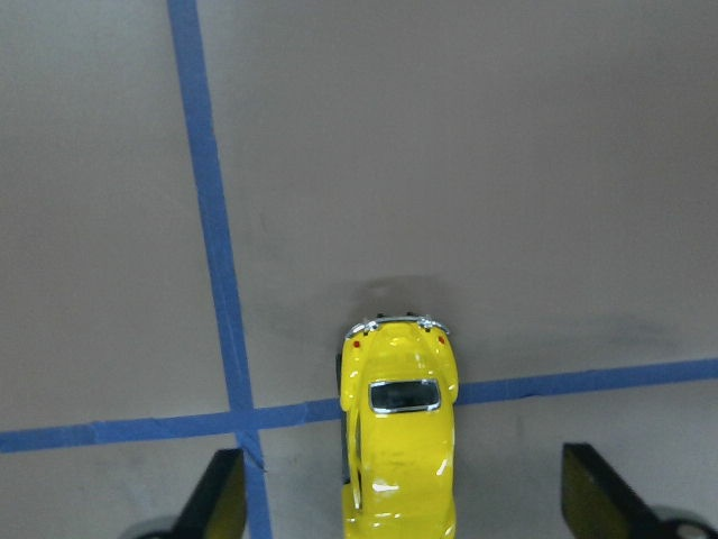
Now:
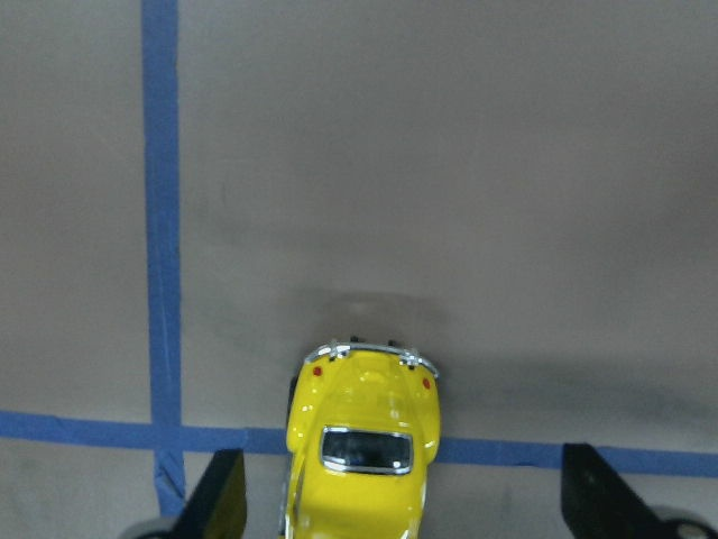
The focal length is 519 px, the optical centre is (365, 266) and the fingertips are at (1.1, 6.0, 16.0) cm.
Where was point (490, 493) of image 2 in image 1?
[506, 423]
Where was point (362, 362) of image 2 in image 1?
[390, 331]
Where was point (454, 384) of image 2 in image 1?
[463, 339]
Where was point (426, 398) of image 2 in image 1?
[443, 350]
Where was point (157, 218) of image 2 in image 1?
[214, 248]
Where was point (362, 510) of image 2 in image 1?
[408, 439]
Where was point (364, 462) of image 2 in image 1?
[403, 404]
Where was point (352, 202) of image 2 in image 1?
[361, 211]
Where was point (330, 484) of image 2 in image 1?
[381, 424]
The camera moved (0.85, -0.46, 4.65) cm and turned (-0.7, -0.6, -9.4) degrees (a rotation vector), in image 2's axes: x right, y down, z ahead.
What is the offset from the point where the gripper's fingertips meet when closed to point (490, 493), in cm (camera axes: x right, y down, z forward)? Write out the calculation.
In image 1: (506, 423)
Lens distortion: small
Without the rotation = (506, 423) rotated by (0.7, 0.6, 9.4) degrees = (484, 438)
Disparity in y = 438 − 493 = -55 px
Pixels from centre = 438 − 266 = 172 px
Depth = (focal length × move down − pixels from centre × move ahead) ÷ disparity = (519 × (-0.46) − 172 × 4.65) ÷ (-55) = (-238.74 − 799.8) ÷ (-55) = -1038.54 ÷ (-55) = 18.9 cm
Right of the camera = (x − centre x) × depth ÷ focal length = (490 − 365) × 18.9 ÷ 519 = 4.6 cm
Down from the camera = (y − centre y) × depth ÷ focal length = (493 − 266) × 18.9 ÷ 519 = 8.3 cm
From the fingertips = (right, down, depth) − fingertips = (4.6, 8.3, 18.9) − (1.1, 6.0, 16.0) = (3.5, 2.3, 2.9) cm
Between the fingers? no
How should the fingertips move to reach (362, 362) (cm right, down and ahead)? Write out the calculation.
In image 1: (390, 331)
Lens distortion: small
Without the rotation = (390, 331) rotated by (0.7, 0.6, 9.4) degrees = (385, 328)
Disparity in y = 328 − 362 = -34 px
Pixels from centre = 328 − 266 = 62 px
Depth = (focal length × move down − pixels from centre × move ahead) ÷ disparity = (519 × (-0.46) − 62 × 4.65) ÷ (-34) = (-238.74 − 288.3) ÷ (-34) = -527.04 ÷ (-34) = 15.5 cm
Right of the camera = (x − centre x) × depth ÷ focal length = (362 − 365) × 15.5 ÷ 519 = -0.1 cm
Down from the camera = (y − centre y) × depth ÷ focal length = (362 − 266) × 15.5 ÷ 519 = 2.9 cm
From the fingertips = (right, down, depth) − fingertips = (-0.1, 2.9, 15.5) − (1.1, 6.0, 16.0) = (-1.2, -3.1, -0.5) cm
Between the fingers? no
